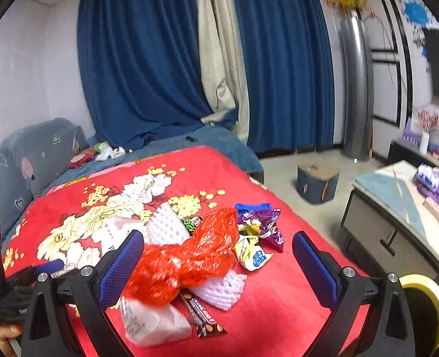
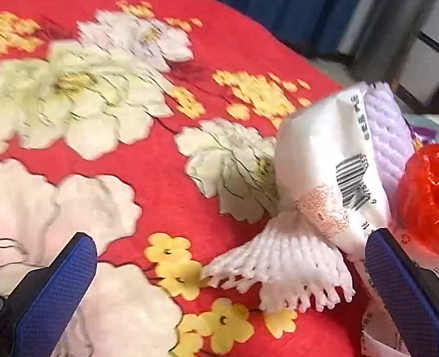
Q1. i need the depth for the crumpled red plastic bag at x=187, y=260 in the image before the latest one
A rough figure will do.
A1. 14 centimeters

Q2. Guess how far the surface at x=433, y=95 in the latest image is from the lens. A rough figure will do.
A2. 174 centimeters

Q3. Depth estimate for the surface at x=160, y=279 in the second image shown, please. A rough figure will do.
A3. 17 centimeters

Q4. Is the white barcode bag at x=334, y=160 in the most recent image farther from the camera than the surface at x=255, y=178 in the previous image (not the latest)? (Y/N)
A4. N

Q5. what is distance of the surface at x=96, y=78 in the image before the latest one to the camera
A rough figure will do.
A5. 121 centimeters

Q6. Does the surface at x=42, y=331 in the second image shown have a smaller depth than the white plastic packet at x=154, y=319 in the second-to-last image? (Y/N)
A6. Y

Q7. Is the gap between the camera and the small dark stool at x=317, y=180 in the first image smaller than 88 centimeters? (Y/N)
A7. N

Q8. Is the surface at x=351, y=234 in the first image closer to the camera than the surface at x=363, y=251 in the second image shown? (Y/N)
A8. N

